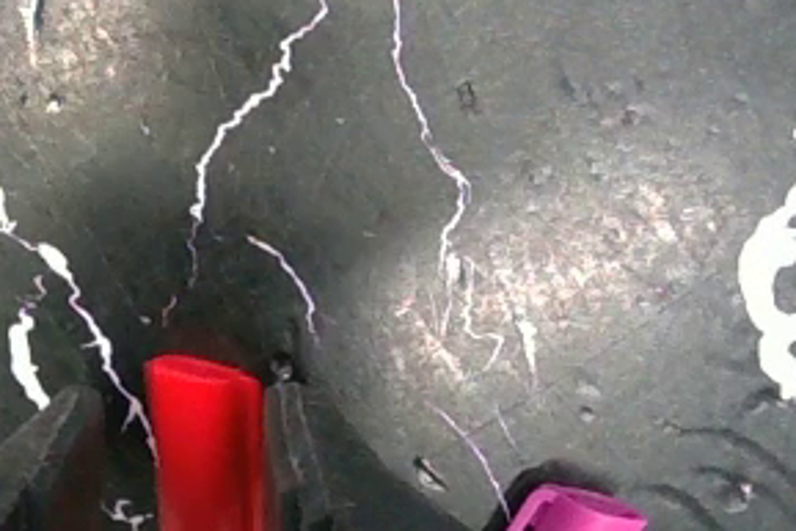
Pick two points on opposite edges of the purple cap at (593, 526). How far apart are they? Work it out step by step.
Physical size ≈ 1.8 cm
Edge pixels: (510, 526), (645, 526)
Size in the image = 645 − 510 = 135 px
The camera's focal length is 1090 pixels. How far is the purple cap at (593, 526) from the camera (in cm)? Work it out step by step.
Distance from the camera = focal length × physical size / size in the image = 1090 × 1.8 / 135 = 14.5 cm
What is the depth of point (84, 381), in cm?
15.2
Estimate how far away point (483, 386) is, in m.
0.152
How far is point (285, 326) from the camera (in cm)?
15.0
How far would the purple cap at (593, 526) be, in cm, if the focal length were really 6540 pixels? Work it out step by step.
Distance from the camera = focal length × physical size / size in the image = 6540 × 1.8 / 135 = 87.2 cm
